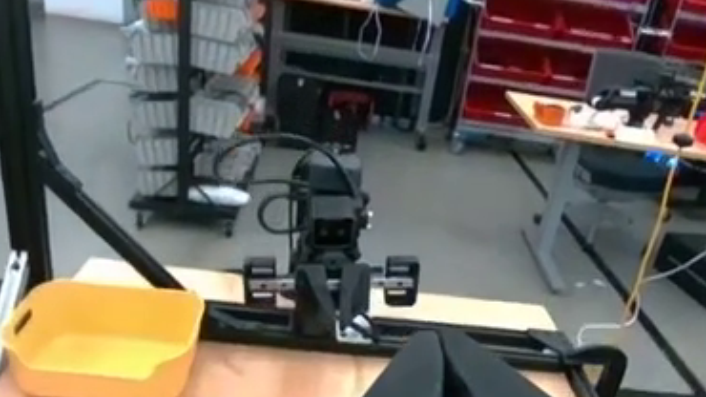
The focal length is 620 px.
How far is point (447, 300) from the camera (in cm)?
95.9
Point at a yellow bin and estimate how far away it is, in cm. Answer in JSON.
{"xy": [98, 338], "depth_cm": 74.5}
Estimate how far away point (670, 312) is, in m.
2.716
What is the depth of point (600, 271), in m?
2.964
